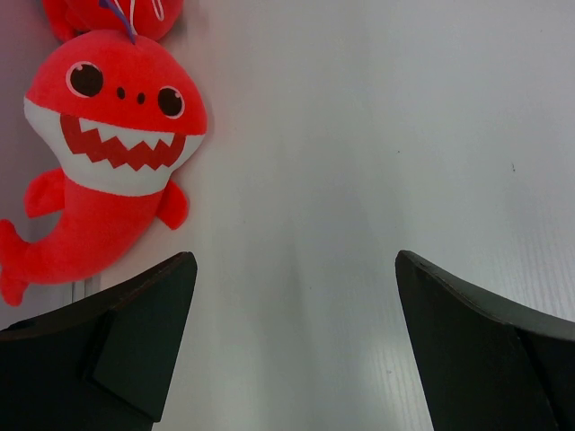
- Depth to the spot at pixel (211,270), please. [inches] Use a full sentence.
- Along the camera's viewing axis, the spot at pixel (211,270) is 11.3 inches out.
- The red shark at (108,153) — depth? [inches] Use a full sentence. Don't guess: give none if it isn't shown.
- Relative to the camera, the red shark at (108,153) sits at a depth of 9.4 inches.
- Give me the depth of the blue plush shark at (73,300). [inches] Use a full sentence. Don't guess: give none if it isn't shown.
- none
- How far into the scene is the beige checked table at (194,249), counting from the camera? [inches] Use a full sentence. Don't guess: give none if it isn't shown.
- none
